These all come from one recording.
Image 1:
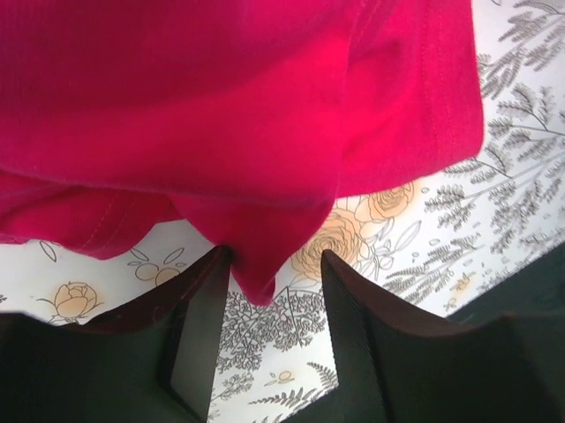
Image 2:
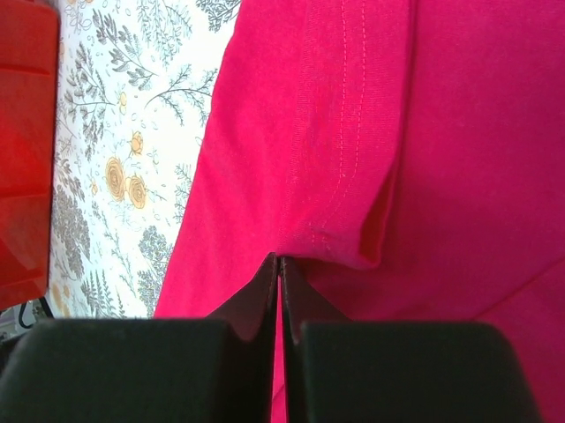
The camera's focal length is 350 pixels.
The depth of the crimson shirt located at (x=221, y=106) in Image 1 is 0.093 metres.
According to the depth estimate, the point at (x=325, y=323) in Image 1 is 0.200 metres from the camera.
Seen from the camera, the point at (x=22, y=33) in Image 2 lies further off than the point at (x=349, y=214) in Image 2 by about 0.191 metres.
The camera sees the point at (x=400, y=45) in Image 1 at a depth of 0.130 metres.
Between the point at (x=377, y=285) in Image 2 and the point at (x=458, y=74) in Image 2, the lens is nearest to the point at (x=458, y=74) in Image 2.
